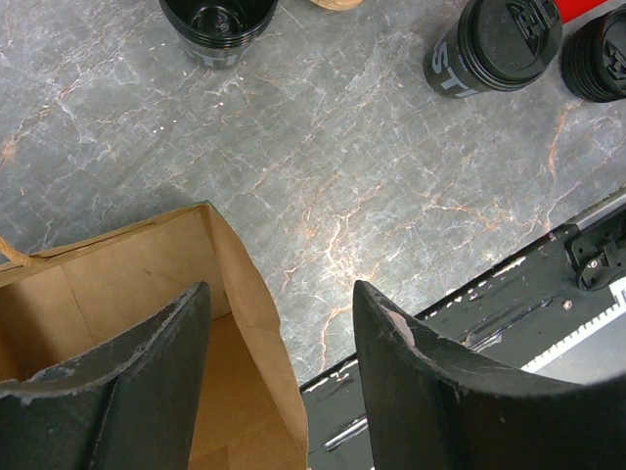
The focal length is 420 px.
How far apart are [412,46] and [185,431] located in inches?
17.49

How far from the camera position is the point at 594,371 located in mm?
528

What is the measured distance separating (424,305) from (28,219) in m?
0.401

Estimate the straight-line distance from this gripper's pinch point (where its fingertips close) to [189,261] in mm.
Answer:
273

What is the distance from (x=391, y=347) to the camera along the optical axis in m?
0.093

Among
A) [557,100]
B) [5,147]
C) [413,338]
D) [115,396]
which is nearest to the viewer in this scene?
[115,396]

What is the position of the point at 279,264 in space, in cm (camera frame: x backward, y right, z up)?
(-42.4, -3.5, -3.0)

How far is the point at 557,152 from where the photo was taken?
1.644ft

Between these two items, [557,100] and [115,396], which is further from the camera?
[557,100]

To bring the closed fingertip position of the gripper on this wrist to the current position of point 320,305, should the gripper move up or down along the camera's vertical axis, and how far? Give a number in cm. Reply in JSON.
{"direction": "down", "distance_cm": 5.3}

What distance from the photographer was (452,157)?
46.7cm

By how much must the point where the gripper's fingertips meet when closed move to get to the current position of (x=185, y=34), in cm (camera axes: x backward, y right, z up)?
(-14.9, -8.0, 16.3)

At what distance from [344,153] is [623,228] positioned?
1.129ft

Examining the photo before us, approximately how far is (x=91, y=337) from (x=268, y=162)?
236 mm

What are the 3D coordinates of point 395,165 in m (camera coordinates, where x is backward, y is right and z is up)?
(-0.451, 0.086, 0.072)

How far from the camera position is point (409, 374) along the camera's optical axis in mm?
82

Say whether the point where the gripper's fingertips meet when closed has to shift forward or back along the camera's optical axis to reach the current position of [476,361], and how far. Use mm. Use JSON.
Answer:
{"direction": "back", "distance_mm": 67}

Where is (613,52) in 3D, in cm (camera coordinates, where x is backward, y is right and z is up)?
(-45.8, 31.1, 19.0)

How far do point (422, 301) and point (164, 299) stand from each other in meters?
0.269

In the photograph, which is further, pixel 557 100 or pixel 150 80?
pixel 557 100

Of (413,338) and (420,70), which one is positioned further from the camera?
(420,70)

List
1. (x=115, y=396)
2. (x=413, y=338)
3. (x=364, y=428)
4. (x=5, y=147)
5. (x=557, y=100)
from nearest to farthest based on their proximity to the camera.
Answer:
(x=115, y=396)
(x=413, y=338)
(x=5, y=147)
(x=364, y=428)
(x=557, y=100)

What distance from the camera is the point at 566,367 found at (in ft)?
1.698

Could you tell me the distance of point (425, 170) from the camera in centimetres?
46.0

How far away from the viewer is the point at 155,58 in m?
0.384

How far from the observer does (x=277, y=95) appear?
0.415m

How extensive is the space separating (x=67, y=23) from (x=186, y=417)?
15.58 inches
